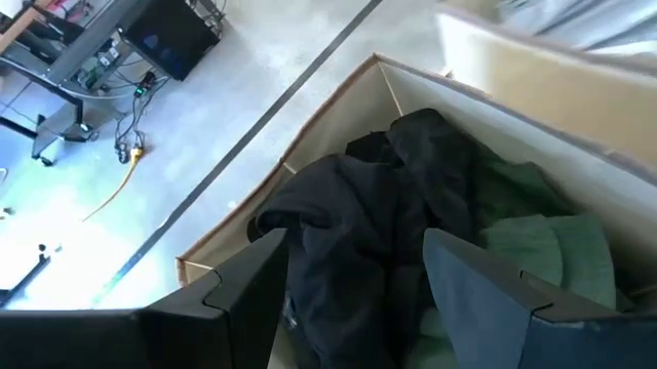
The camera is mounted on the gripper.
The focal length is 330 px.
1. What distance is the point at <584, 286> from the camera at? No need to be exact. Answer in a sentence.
The photo places the point at <584, 286> at a depth of 0.2 meters.
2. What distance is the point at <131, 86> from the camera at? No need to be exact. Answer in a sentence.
The photo places the point at <131, 86> at a depth of 2.8 meters.
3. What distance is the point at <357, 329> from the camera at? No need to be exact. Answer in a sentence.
The photo places the point at <357, 329> at a depth of 0.2 meters.
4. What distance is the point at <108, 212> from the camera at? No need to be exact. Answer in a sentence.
The photo places the point at <108, 212> at a depth of 2.2 meters.
